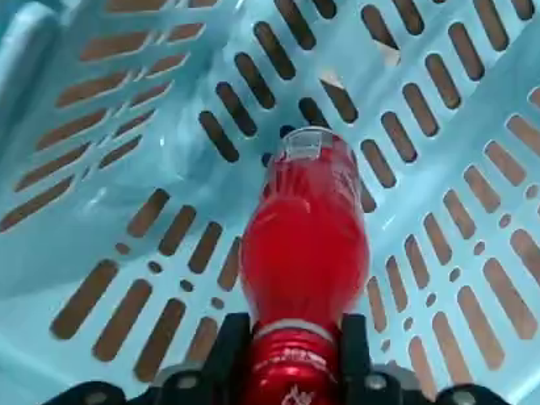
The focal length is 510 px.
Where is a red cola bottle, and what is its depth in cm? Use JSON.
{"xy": [302, 237], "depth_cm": 16.5}
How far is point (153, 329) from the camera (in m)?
0.237
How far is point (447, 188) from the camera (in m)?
0.314
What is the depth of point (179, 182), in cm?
33.0
